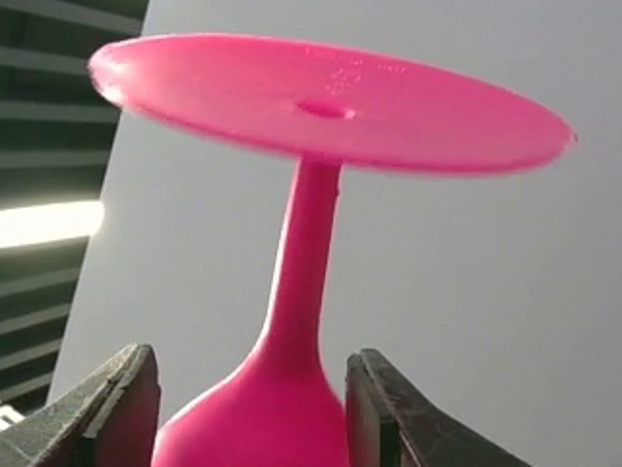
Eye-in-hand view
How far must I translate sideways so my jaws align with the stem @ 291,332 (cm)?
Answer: right: 0.5 centimeters
